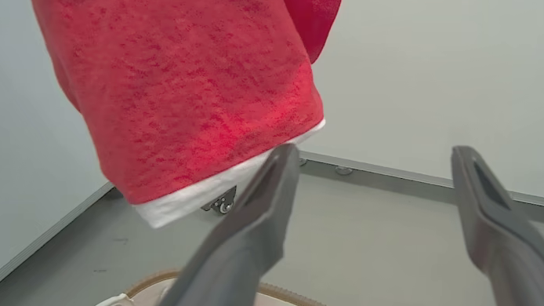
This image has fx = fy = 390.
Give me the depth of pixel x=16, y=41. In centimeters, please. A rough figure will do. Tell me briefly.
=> Pixel x=16, y=41 appears at a camera distance of 60 cm.
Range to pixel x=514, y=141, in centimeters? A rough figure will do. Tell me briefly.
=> The distance between the lens and pixel x=514, y=141 is 61 cm.
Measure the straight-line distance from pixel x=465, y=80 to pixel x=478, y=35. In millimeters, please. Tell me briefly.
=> Pixel x=478, y=35 lies at a distance from pixel x=465, y=80 of about 79 mm.
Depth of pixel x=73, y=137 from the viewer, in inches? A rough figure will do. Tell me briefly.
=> Relative to the camera, pixel x=73, y=137 sits at a depth of 28 in.
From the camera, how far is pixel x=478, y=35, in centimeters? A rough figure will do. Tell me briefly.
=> Pixel x=478, y=35 lies at roughly 54 cm from the camera.
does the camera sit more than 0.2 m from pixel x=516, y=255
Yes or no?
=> No.
